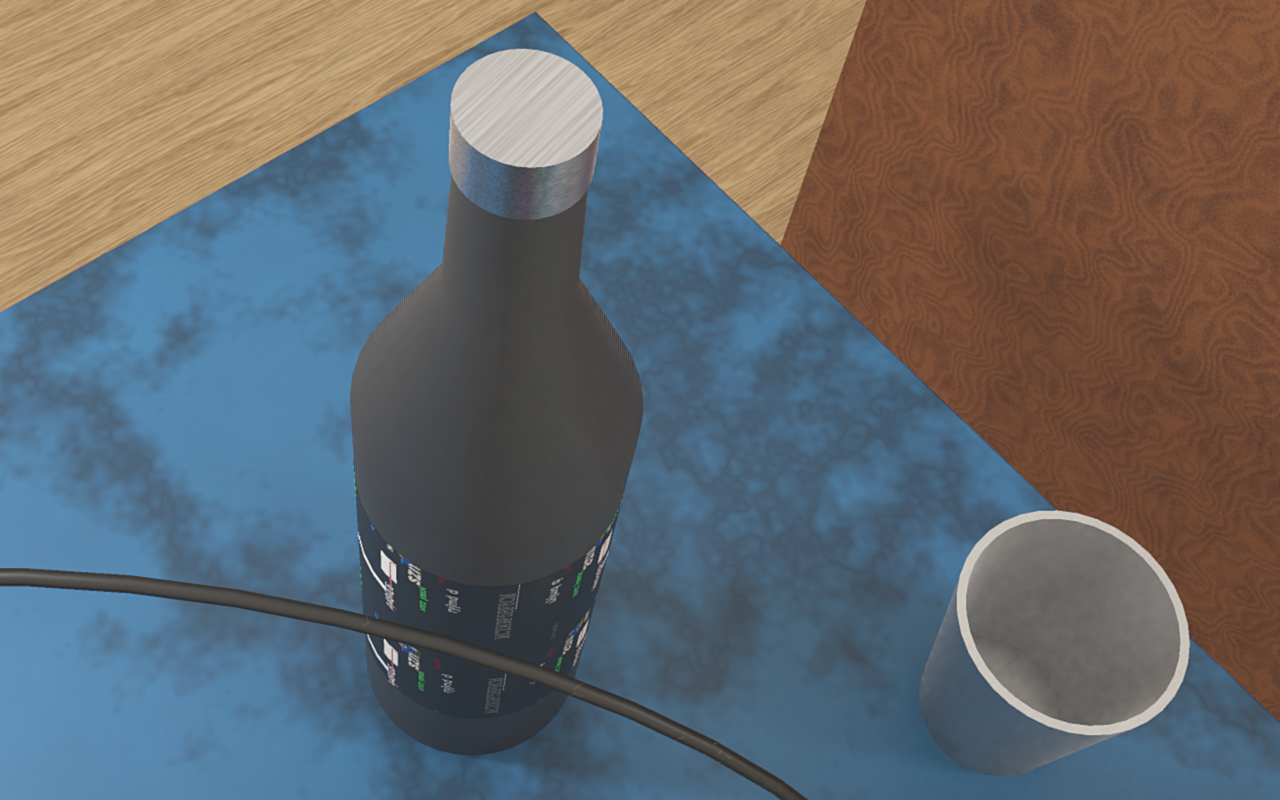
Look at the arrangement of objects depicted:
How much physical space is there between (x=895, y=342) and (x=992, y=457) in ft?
1.870

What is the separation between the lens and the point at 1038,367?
1088 mm

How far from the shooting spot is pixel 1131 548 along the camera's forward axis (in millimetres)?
529

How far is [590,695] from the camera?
390 mm

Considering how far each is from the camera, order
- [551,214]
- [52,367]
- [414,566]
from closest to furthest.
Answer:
1. [551,214]
2. [414,566]
3. [52,367]

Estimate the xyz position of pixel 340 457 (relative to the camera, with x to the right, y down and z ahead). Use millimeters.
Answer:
(-114, 22, 602)

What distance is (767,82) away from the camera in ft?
5.476

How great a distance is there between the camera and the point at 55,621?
55.6 centimetres

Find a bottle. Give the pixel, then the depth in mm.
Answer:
[495, 421], 371 mm

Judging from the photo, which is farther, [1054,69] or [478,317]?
[1054,69]

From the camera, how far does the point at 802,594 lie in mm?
598

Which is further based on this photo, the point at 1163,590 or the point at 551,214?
the point at 1163,590

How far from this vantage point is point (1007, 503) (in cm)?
63.0

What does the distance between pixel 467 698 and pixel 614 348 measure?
0.158 metres

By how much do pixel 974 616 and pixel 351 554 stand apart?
23.0 centimetres

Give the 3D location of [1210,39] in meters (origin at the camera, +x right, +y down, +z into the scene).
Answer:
(0.299, -0.189, 0.829)

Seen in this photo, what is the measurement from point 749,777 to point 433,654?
0.114m

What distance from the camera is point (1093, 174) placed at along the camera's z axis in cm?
94.8
